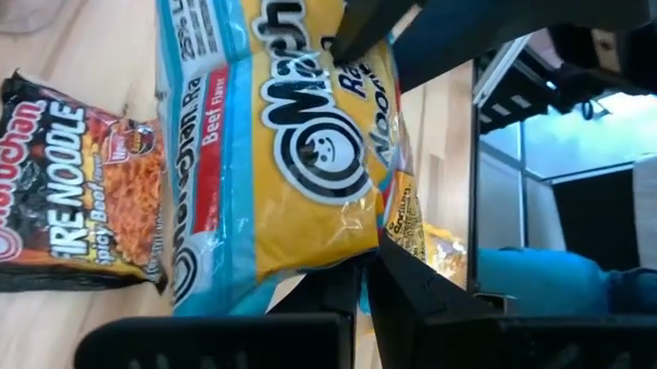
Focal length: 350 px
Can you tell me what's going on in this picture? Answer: A black gripper is holding a yellow and blue packet of ramen noodles above a light wooden surface, with a dark noodle packet lying nearby.
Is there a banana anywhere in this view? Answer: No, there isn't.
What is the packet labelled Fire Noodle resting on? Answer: It is lying on a light wooden surface.
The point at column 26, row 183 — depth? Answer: From the look of it, the point at column 26, row 183 is 8.1 inches from the camera.
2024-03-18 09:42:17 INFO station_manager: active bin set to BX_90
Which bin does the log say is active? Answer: The active bin is BX_90.
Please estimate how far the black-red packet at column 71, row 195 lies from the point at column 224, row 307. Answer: Between the black-red packet at column 71, row 195 and the point at column 224, row 307, the distance is 7.7 inches.
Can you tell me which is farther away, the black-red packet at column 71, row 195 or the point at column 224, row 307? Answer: Of the black-red packet at column 71, row 195 and the point at column 224, row 307, the more distant from the viewpoint is the black-red packet at column 71, row 195.
